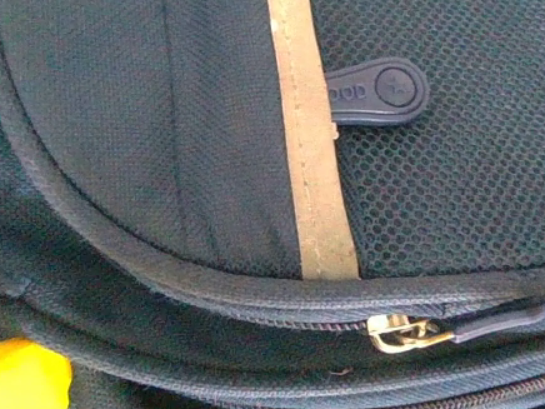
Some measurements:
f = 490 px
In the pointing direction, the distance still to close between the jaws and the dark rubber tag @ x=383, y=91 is 0.9 inches.
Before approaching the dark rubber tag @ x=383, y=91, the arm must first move 0.5 inches right and 1.8 inches up.
